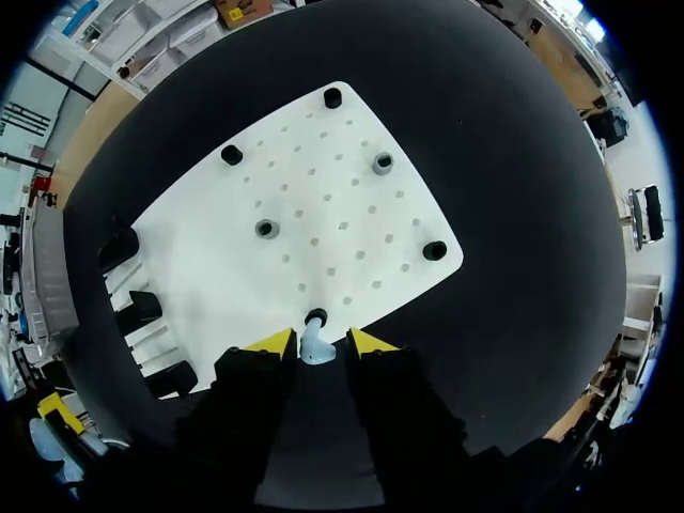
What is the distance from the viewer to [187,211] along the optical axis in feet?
0.467

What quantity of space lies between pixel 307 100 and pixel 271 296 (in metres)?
0.138

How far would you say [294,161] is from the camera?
13.7 centimetres

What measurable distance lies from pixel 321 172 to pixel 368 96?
0.246ft

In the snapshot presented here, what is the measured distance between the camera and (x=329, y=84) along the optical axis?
13.6 cm

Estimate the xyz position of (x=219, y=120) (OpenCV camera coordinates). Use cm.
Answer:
(-9.1, -10.8, 15.0)

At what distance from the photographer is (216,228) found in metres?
0.140

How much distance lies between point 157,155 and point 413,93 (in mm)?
231

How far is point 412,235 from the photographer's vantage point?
0.130 m

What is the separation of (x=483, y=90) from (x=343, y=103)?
0.139m

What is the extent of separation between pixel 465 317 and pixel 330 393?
0.107 meters

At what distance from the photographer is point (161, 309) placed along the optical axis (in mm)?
141

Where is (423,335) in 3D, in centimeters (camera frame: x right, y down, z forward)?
(6.2, 5.6, 13.2)

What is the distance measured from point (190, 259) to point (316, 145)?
118 millimetres

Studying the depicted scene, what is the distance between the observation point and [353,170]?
13.4 cm

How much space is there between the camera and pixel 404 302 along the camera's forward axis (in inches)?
5.08

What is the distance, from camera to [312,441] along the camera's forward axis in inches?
5.34

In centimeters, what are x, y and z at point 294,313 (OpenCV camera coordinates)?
(-2.1, 3.9, 13.4)
